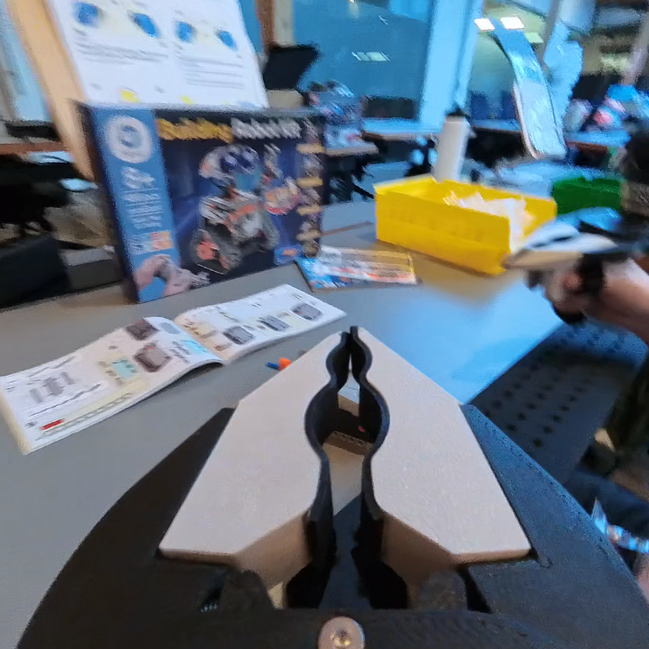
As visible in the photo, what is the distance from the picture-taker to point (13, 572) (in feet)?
0.774

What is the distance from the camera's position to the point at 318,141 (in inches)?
24.94

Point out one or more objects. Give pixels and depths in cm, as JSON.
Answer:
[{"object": "open white instruction booklet", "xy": [154, 356], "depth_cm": 41.7}, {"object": "yellow plastic bin", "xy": [452, 219], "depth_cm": 69.4}, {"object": "dark blue toy-kit box", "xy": [214, 199], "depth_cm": 56.4}, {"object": "grey table", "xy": [12, 483], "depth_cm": 29.4}]

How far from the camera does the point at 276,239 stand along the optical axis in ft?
2.161

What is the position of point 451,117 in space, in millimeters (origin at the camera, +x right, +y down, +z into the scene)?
(347, -541, 1095)

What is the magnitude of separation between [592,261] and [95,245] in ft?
9.841

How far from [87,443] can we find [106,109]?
342 mm

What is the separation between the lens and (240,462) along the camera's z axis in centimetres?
7.9

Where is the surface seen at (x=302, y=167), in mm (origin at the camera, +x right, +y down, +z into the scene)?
(-27, -231, 632)

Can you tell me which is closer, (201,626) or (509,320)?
(201,626)

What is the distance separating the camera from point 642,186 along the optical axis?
1.233ft

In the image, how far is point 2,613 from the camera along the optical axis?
21.6 cm

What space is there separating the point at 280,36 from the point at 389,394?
12.177 feet

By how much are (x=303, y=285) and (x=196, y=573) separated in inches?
22.15

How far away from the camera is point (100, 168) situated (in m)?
0.477

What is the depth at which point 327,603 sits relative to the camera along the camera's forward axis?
198 mm

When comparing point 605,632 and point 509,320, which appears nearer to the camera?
point 605,632
